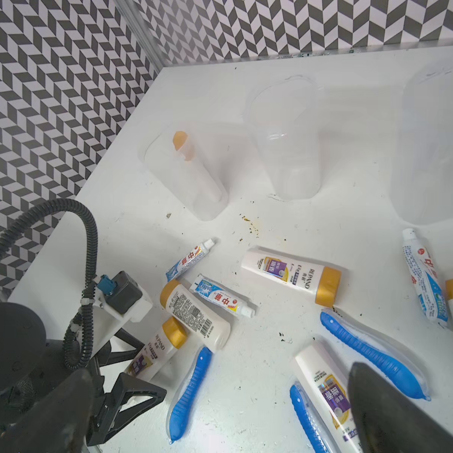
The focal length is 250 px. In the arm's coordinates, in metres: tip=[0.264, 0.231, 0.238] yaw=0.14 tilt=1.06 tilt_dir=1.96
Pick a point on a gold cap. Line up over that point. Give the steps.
Gold cap: pixel (174, 332)
Going straight down, the gripper lands at: (290, 394)
Offset right in the picture ≈ -0.140 m
Offset up in the picture ≈ 0.067 m
Picture right, in the arm's axes = (cos(yaw), sin(yaw)) = (cos(0.14), sin(0.14)) = (0.990, 0.140)
Picture up, in the arm's axes = (-sin(yaw), cos(yaw)) = (-0.140, 0.990)
Move = offset right × picture right + offset up × picture up = -0.140 × (0.990, 0.140) + 0.067 × (-0.140, 0.990) = (-0.148, 0.047) m
Goal = tip + move = (0.264, 0.231) + (-0.148, 0.047) = (0.116, 0.278) m
Distance to move = √((-0.148)² + 0.047²) = 0.155 m
Already lined up (within 0.02 m)? 0.155 ≥ 0.02, so no
